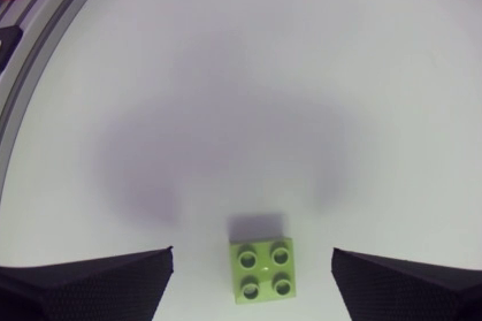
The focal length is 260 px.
Hey, how wide's the lime-green four-stud duplo brick at (265,272)?
1. 3 cm 2. 5 cm
Answer: 1
Along the viewing direction, how far away is the lime-green four-stud duplo brick at (265,272)?
1. 22 cm 2. 13 cm
Answer: 2
